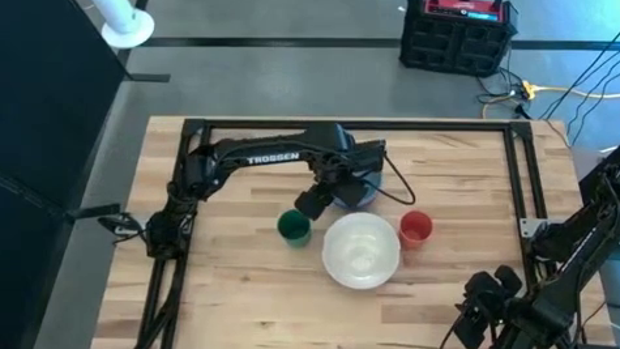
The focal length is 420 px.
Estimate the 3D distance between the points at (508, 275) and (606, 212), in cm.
25.7
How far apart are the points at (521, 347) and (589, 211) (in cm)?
28.8
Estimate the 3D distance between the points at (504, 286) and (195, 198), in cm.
63.1
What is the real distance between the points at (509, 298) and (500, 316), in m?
0.038
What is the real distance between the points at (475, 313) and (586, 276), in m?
0.233
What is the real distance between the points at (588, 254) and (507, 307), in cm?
18.2
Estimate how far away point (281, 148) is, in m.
0.735
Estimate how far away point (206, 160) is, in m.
0.758
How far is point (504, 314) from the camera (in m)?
0.768
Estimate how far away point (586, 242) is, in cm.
65.9
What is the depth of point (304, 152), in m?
0.741
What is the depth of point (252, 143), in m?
0.728
